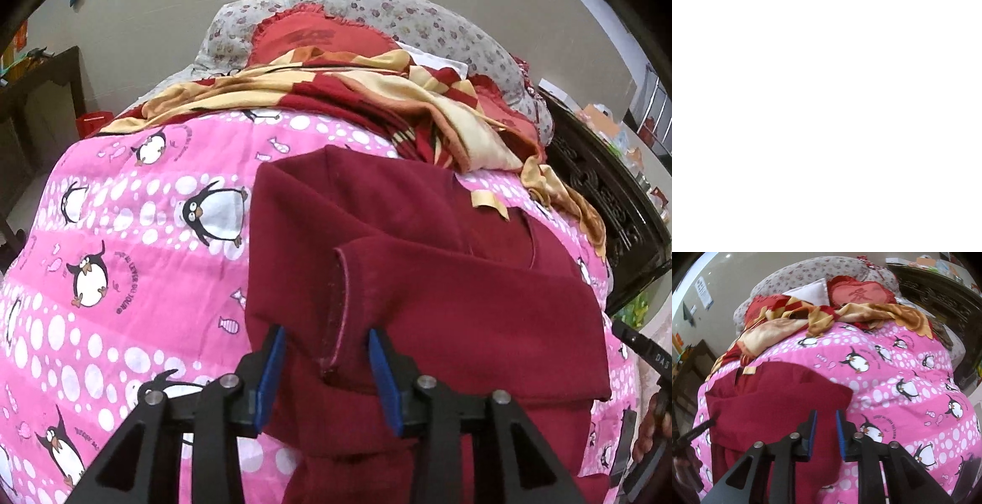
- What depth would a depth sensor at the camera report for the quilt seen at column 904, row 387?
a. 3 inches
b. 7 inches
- b
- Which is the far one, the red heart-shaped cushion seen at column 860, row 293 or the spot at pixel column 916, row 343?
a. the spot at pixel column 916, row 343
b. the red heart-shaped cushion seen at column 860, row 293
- b
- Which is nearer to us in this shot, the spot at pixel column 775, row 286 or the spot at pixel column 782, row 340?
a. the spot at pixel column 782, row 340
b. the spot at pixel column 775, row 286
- a
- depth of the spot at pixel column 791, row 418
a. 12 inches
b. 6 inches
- b
